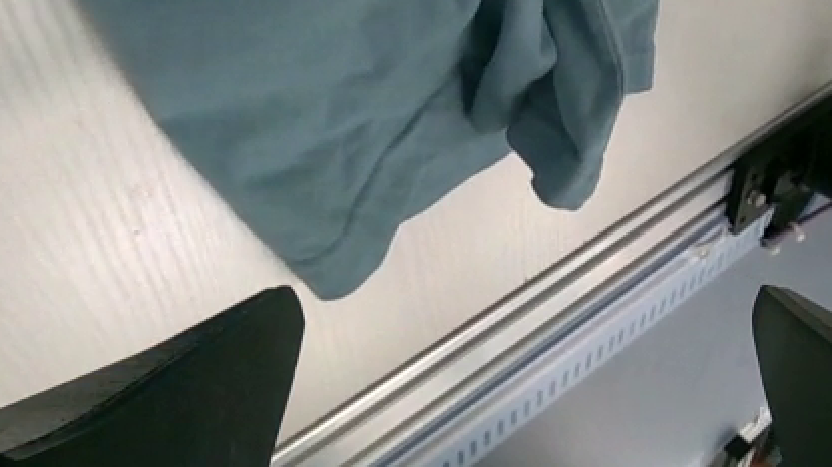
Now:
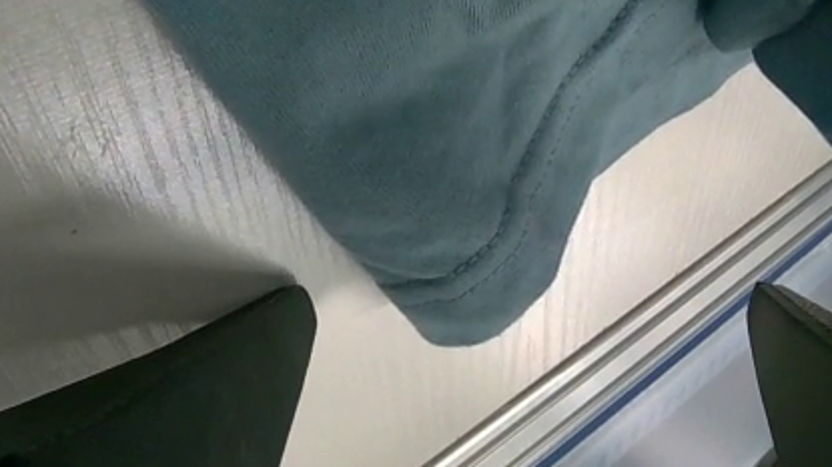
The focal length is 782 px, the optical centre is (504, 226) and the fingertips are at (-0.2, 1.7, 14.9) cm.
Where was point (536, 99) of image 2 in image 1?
[364, 166]
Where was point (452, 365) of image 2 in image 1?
[345, 325]
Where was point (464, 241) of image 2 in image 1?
[323, 237]
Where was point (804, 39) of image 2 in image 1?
[524, 126]
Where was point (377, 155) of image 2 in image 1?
[271, 195]
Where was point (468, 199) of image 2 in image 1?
[323, 216]
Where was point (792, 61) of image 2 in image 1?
[522, 138]
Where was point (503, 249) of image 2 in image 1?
[347, 242]
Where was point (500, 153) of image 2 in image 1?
[342, 193]
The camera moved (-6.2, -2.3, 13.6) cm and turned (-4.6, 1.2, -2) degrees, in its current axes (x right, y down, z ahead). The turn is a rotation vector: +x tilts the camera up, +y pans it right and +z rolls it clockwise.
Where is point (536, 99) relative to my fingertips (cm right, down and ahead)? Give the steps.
Match in image 1: (364, 166)
Lens distortion: small
With the camera's turn undone = (364, 166) rotated by (4.6, -1.2, 2) degrees = (349, 97)
Shift in x = 349 − 536 = -187 px
Pixels from centre = 349 − 504 = -155 px
Depth = (focal length × move right − pixels from centre × move ahead) ÷ shift = (782 × (-6.2) − (-155) × 13.6) ÷ (-187) = (-4848.4 − (-2108)) ÷ (-187) = -2740.4 ÷ (-187) = 14.7 cm
Right of the camera = (x − centre x) × depth ÷ focal length = (536 − 504) × 14.7 ÷ 782 = 0.6 cm
Down from the camera = (y − centre y) × depth ÷ focal length = (99 − 226) × 14.7 ÷ 782 = -2.4 cm
From the fingertips = (right, down, depth) − fingertips = (0.6, -2.4, 14.7) − (-0.2, 1.7, 14.9) = (0.8, -4.1, -0.2) cm
If I closed now, would that point be between the fingertips? no
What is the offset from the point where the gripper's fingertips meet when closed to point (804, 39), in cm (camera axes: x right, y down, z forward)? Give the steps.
Match in image 1: (524, 126)
Lens distortion: small
With the camera's turn undone = (524, 126) rotated by (4.6, -1.2, 2) degrees = (512, 62)
Shift in x = 512 − 804 = -292 px
Pixels from centre = 512 − 504 = 8 px
Depth = (focal length × move right − pixels from centre × move ahead) ÷ shift = (782 × (-6.2) − 8 × 13.6) ÷ (-292) = (-4848.4 − 108.8) ÷ (-292) = -4957.2 ÷ (-292) = 17.0 cm
Right of the camera ≈ 6.7 cm
Down from the camera ≈ -4.2 cm
From the fingertips = (right, down, depth) − fingertips = (6.7, -4.2, 17.0) − (-0.2, 1.7, 14.9) = (6.9, -5.9, 2.1) cm
If I closed now, would that point be between the fingertips? no
